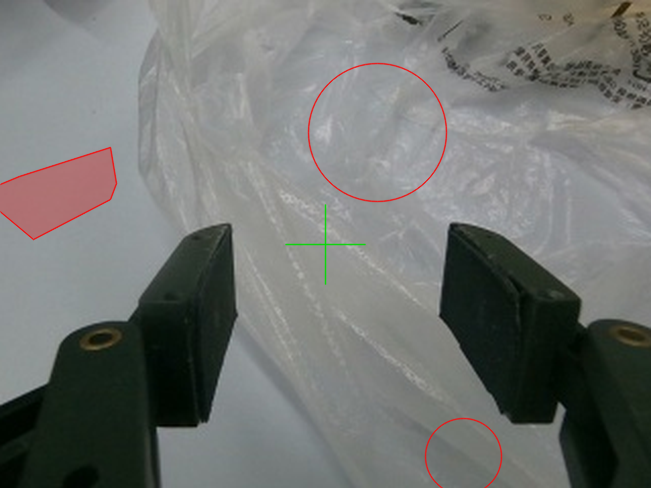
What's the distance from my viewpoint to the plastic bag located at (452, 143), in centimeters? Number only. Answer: 18.1
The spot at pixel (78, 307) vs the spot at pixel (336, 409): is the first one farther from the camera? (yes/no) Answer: Yes
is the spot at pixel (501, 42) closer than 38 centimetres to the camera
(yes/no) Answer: Yes
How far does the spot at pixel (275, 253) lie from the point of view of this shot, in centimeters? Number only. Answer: 18.3
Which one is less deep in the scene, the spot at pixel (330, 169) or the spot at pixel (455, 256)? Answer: spot at pixel (455, 256)
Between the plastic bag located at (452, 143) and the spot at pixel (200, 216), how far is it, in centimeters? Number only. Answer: 11.5
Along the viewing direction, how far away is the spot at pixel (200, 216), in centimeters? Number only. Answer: 20.2
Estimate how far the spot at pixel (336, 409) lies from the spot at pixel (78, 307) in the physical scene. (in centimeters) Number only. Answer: 13.0
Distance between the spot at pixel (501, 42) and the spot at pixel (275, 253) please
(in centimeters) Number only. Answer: 12.9
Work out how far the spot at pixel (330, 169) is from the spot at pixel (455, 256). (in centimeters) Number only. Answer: 10.5
